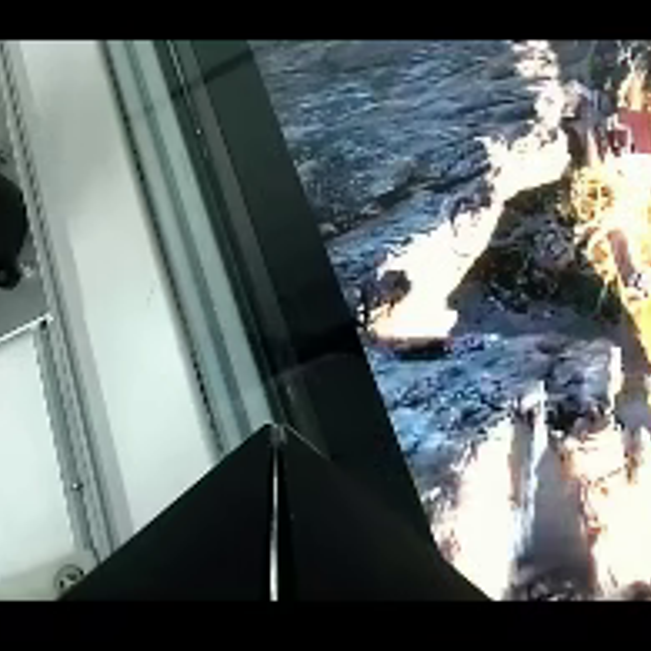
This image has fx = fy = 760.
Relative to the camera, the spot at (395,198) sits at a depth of 48.1 cm.
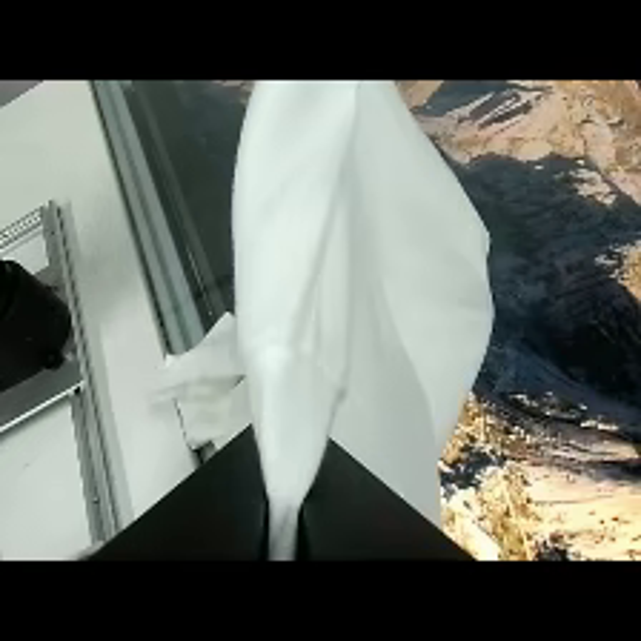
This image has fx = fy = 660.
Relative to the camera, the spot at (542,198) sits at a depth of 71.9 cm.
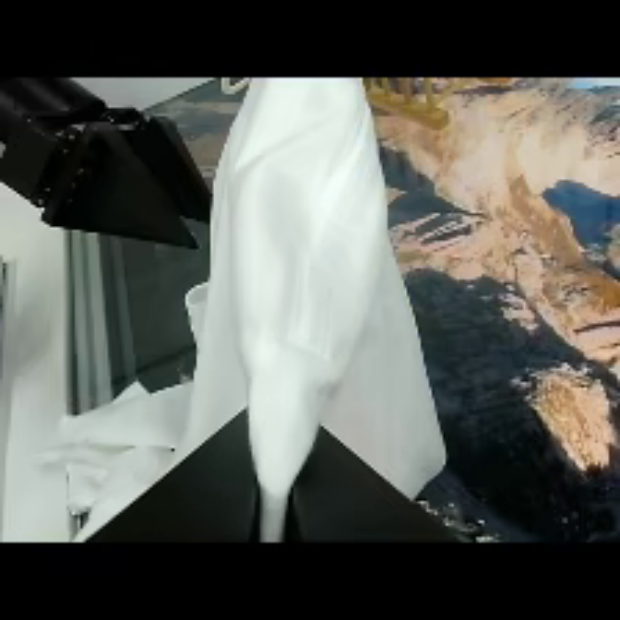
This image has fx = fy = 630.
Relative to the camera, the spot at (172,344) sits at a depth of 65.6 cm.
